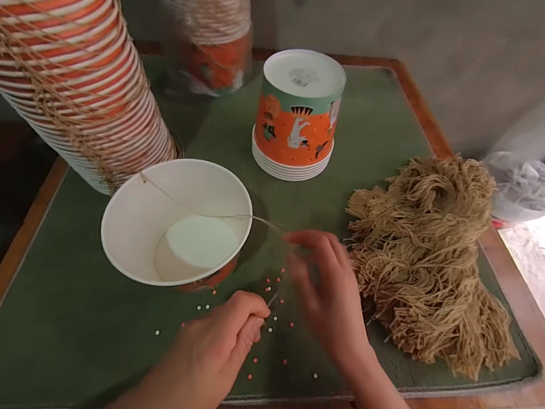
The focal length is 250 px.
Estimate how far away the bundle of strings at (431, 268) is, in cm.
39.2
